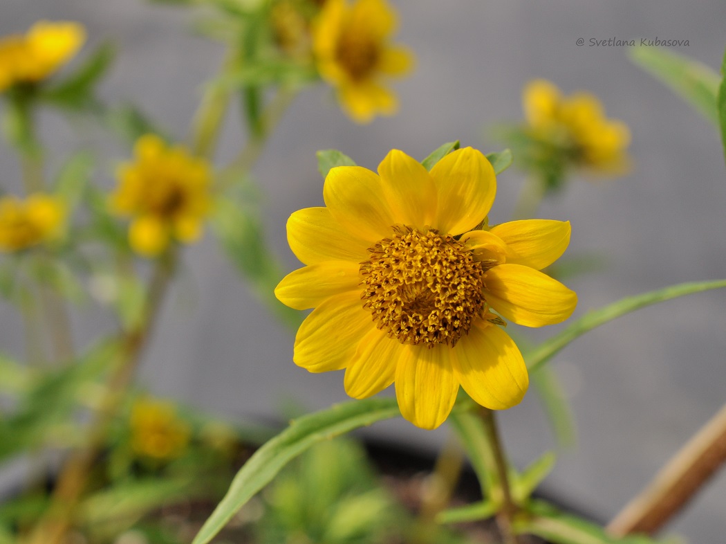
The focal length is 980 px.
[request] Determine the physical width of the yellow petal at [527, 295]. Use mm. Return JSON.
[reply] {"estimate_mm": 8}
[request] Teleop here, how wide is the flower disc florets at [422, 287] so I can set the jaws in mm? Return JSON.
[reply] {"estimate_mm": 18}
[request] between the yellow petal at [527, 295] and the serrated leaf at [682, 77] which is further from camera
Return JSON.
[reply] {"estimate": "serrated leaf"}
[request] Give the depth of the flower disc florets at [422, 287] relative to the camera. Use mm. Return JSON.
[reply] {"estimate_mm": 147}
